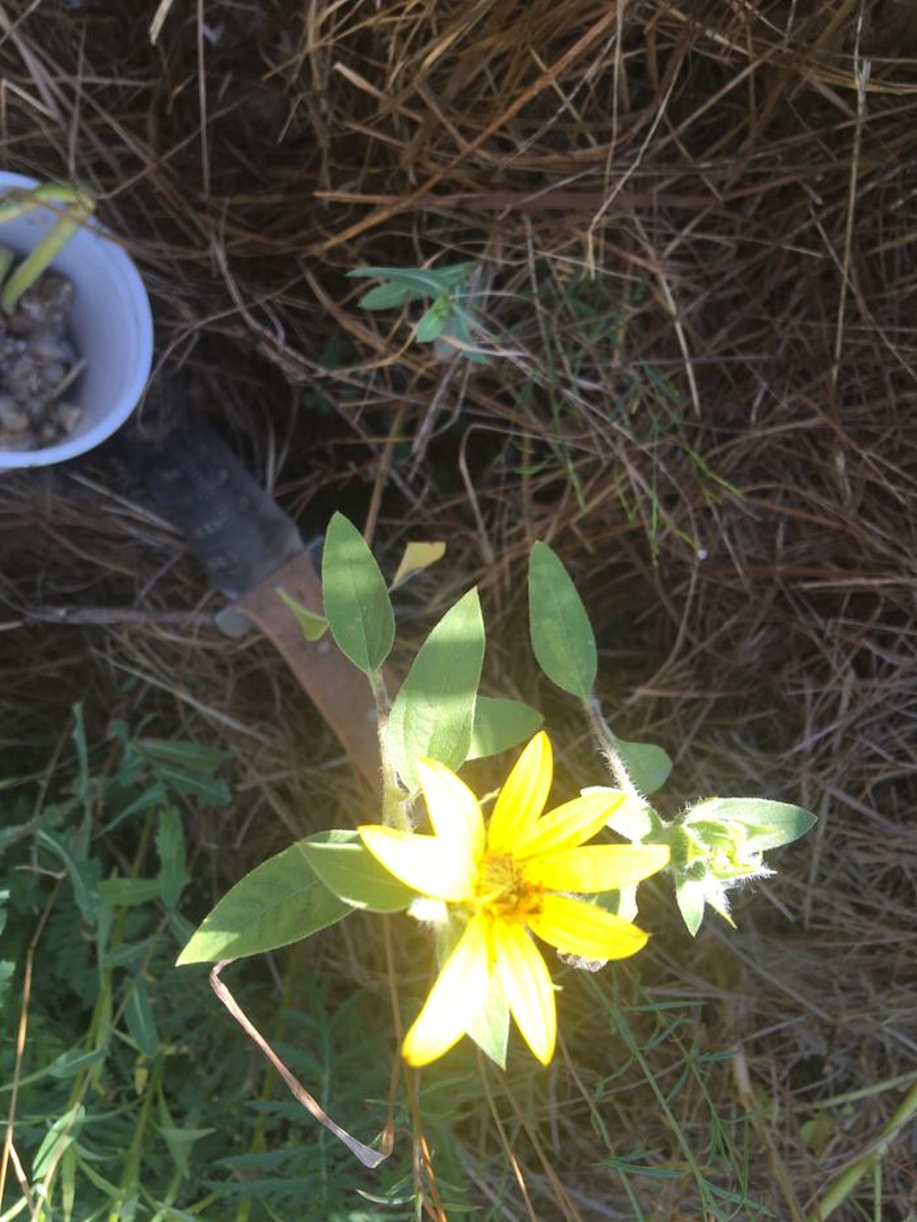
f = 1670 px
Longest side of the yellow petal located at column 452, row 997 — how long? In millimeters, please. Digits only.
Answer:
35
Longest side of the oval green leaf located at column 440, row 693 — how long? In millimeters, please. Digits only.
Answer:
52
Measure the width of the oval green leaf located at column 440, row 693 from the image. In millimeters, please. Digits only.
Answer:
18
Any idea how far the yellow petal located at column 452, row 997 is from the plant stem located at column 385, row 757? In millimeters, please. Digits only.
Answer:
72
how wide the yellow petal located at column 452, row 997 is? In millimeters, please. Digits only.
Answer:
11
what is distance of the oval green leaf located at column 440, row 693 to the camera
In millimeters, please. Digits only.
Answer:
411
